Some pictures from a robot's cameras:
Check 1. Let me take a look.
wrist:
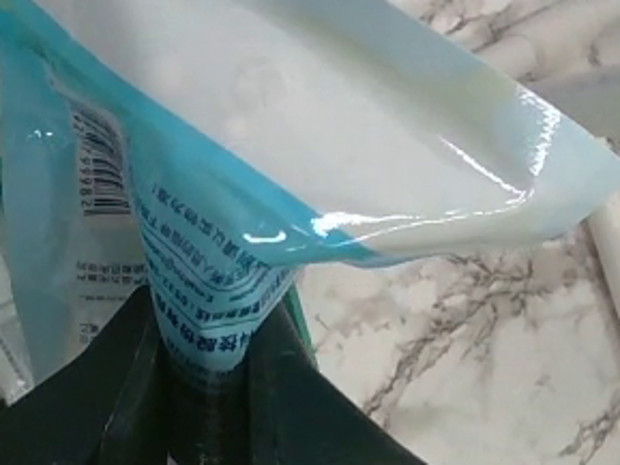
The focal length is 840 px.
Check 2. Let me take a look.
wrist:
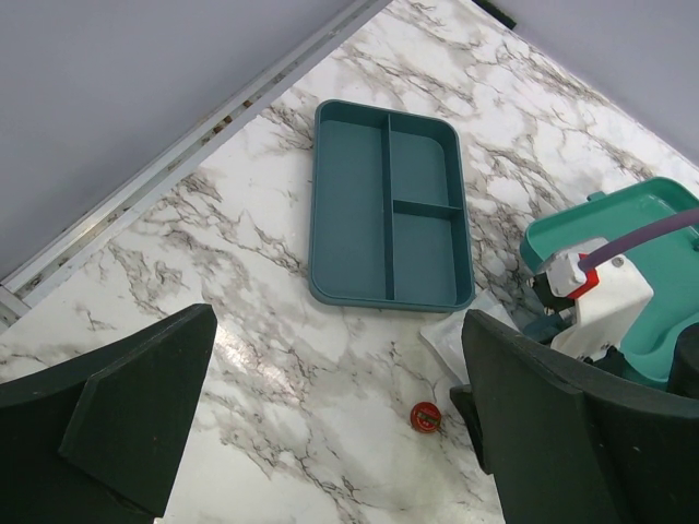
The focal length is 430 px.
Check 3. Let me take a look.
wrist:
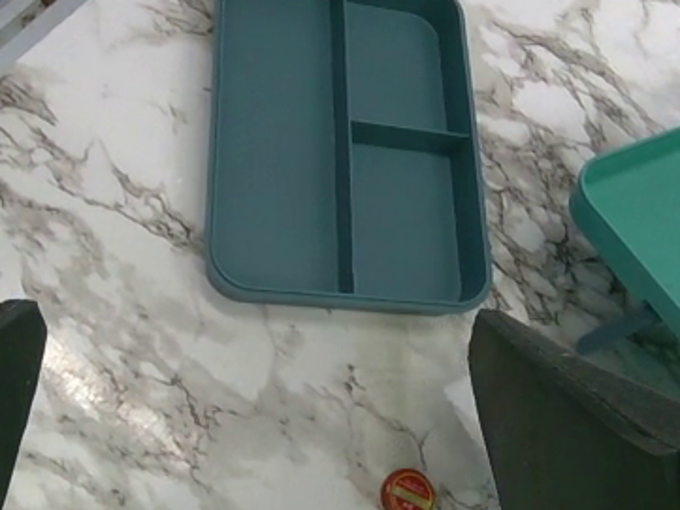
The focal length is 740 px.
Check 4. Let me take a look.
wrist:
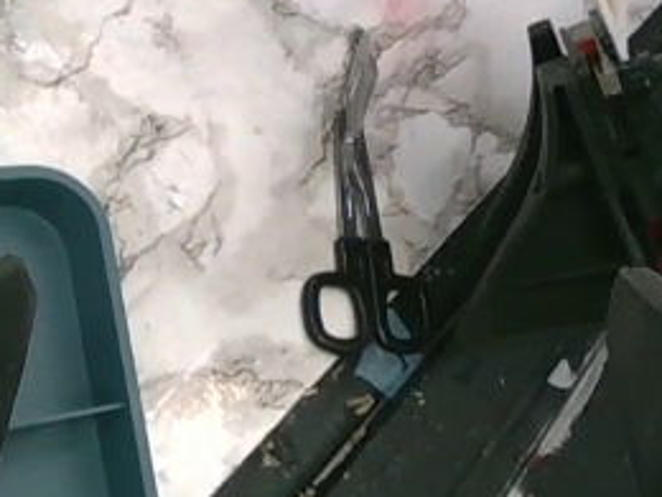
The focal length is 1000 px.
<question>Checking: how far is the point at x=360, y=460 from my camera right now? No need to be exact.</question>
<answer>39 centimetres.</answer>
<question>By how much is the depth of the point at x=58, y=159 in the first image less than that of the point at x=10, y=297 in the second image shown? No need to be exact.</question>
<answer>22 centimetres.</answer>
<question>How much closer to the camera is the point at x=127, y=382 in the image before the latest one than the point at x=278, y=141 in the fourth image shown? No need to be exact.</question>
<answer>5 centimetres.</answer>
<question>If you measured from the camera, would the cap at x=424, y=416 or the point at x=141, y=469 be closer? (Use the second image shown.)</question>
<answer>The point at x=141, y=469.</answer>
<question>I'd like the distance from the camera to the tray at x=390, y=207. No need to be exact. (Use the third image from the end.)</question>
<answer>42 centimetres.</answer>
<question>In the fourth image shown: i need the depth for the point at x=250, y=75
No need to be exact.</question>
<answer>41 centimetres.</answer>
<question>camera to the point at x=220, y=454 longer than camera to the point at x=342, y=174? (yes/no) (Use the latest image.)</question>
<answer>No.</answer>
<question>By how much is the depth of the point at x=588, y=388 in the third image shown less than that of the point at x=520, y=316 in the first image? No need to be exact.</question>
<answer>43 centimetres.</answer>
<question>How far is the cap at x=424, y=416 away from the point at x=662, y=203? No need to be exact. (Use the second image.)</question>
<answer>34 centimetres.</answer>
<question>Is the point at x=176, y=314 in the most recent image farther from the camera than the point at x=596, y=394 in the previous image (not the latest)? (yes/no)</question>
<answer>Yes.</answer>
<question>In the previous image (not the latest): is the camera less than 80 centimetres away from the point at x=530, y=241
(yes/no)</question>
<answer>Yes.</answer>
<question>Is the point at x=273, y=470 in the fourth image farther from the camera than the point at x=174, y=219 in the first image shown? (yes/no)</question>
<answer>Yes.</answer>
